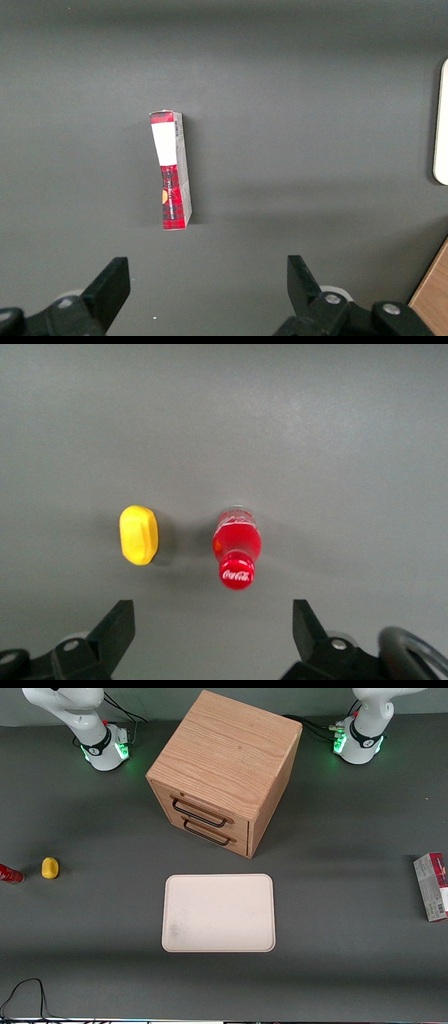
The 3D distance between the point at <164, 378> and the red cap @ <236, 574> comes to 27.8 cm.
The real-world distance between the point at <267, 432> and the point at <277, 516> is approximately 11.5 cm.
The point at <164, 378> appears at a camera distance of 34.7 cm.
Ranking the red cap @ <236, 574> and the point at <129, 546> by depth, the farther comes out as the point at <129, 546>.
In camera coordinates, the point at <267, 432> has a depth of 35.7 cm.
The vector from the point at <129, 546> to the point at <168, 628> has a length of 15.2 cm.
